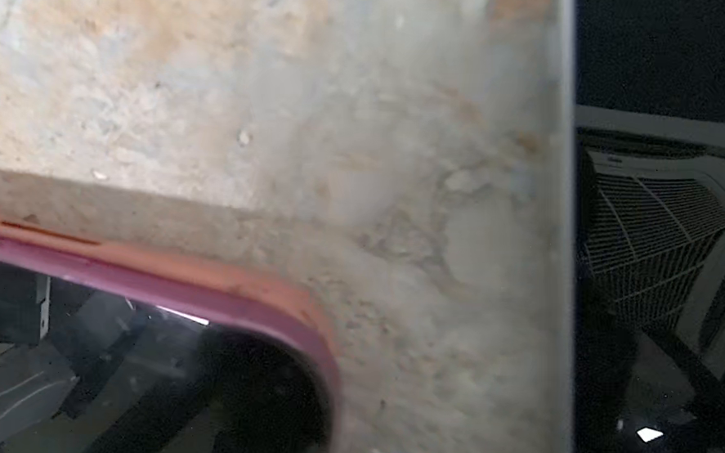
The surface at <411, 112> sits 0.085 m from the camera.
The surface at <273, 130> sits 0.087 m from the camera.
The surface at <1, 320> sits 0.081 m from the camera.
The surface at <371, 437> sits 0.096 m from the camera.
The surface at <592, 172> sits 0.076 m from the camera.
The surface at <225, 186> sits 0.089 m from the camera.
